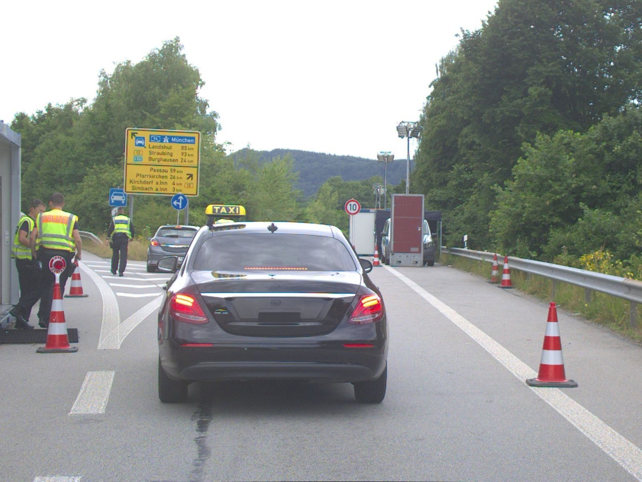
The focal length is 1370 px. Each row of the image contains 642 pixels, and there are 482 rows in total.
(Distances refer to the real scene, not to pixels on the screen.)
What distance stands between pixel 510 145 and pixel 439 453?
44.5m

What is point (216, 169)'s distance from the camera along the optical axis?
74.7 m

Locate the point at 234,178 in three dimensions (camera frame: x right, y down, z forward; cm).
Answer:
(-448, -323, 7118)

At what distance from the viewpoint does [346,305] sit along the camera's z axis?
1017 centimetres

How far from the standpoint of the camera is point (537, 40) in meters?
51.2

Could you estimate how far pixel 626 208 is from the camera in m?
33.0

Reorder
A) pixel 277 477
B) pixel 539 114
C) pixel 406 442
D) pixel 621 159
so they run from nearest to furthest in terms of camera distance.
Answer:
1. pixel 277 477
2. pixel 406 442
3. pixel 621 159
4. pixel 539 114

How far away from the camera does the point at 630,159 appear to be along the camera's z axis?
110ft

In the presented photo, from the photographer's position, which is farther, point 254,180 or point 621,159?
point 254,180

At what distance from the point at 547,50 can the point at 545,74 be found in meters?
4.20

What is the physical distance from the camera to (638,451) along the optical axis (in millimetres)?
9110

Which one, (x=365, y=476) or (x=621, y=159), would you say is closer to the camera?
(x=365, y=476)

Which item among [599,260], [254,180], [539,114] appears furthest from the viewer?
[254,180]

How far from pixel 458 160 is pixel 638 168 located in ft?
120

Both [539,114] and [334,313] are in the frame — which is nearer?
[334,313]

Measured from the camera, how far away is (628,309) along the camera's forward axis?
2110 cm

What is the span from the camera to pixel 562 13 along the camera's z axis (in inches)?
1991

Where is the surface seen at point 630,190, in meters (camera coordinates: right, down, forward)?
(7.45, -1.20, 33.05)

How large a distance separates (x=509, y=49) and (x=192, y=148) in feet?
54.5

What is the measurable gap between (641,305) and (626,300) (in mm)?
536

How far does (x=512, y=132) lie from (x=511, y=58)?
305 centimetres

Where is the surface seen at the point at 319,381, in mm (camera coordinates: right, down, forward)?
(-14, 1022, 10078)

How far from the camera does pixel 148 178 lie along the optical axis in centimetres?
6121
